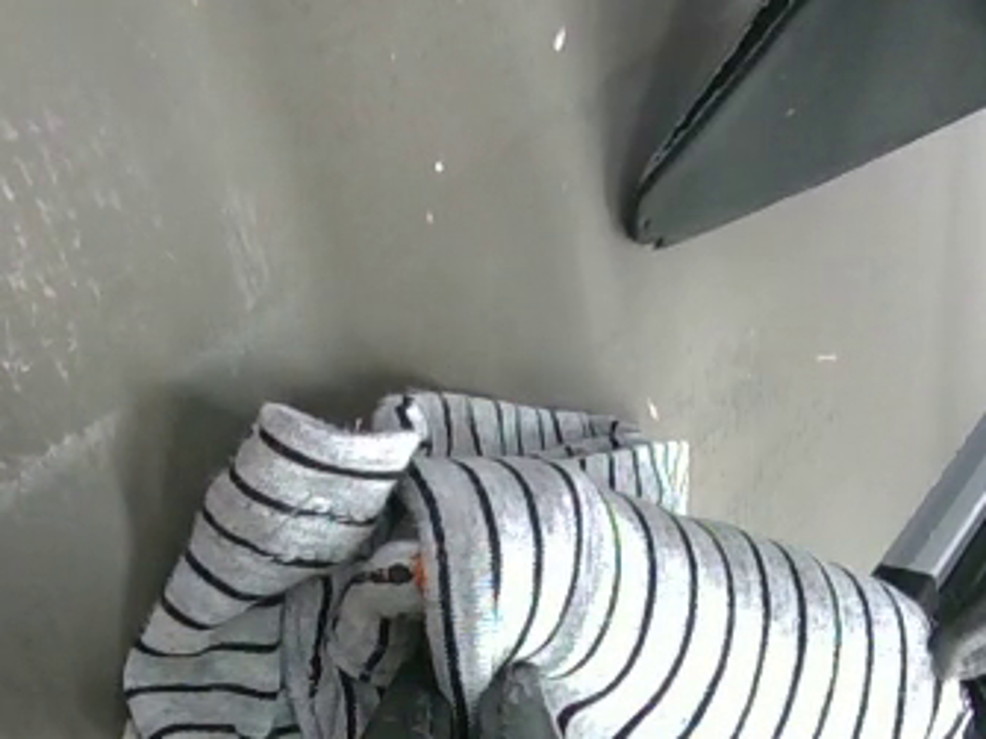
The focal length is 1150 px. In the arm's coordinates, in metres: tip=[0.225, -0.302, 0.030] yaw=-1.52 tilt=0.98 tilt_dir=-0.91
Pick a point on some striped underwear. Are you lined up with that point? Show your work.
Striped underwear: at (681, 658)
Where the gripper would land, going straight down: (352, 642)
Gap right in the image ≈ 0.016 m
Gap up in the image ≈ 0.005 m
Image right, in the arm's axes = (cos(yaw), sin(yaw)) = (cos(-1.52), sin(-1.52)) = (0.051, -0.999)
Image up, in the arm's axes = (-sin(yaw), cos(yaw)) = (0.999, 0.051)
Move = gap right × image right + gap up × image up = 0.016 × (0.051, -0.999) + 0.005 × (0.999, 0.051) = (0.006, -0.016) m
Goal = tip + move = (0.225, -0.302) + (0.006, -0.016) = (0.231, -0.318) m
Distance to move = √(0.006² + (-0.016)²) = 0.017 m
Lined up (within 0.02 m)? 0.017 < 0.02, so yes
